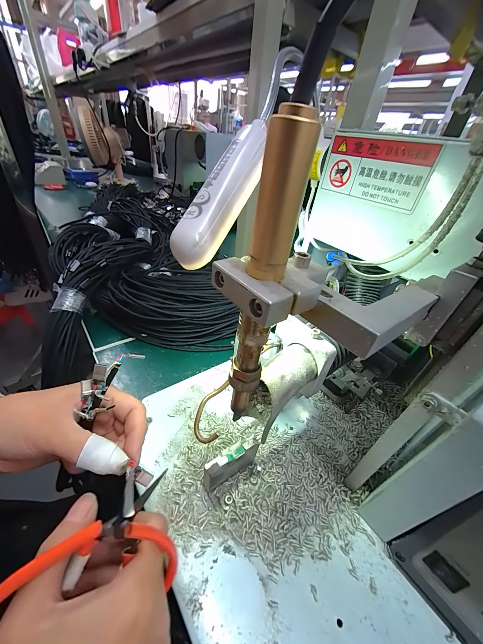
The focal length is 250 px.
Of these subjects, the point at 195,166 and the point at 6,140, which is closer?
the point at 6,140

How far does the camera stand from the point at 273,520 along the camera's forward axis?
0.664 feet

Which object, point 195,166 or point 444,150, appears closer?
point 444,150

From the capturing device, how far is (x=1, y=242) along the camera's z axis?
86.1 cm

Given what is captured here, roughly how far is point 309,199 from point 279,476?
1.025 feet

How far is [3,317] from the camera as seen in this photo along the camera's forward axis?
148.4cm

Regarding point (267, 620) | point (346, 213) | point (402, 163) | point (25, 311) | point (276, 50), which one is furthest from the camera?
point (25, 311)

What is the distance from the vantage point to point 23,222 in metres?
0.86

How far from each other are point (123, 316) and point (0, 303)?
74.90 inches

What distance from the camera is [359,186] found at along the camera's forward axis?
22.9 centimetres

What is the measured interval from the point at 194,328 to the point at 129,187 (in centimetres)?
110.8

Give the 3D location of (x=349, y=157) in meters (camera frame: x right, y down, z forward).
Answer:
(0.100, -0.152, 0.227)

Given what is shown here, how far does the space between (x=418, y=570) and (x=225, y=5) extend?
30.85 inches

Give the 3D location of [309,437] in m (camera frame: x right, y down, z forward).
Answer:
(0.074, 0.126, 0.267)

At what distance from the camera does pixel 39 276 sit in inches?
36.41

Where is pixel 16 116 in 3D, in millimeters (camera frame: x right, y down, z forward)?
(-676, -618, 738)

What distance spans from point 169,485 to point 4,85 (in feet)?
3.64

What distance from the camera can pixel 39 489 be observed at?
35.4 cm

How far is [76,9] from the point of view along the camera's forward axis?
1099 millimetres

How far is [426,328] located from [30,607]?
0.783 feet

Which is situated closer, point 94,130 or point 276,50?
point 276,50

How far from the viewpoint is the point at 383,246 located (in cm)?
24.4

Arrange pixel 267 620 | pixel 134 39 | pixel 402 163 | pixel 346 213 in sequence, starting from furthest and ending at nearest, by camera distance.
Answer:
pixel 134 39 → pixel 346 213 → pixel 402 163 → pixel 267 620
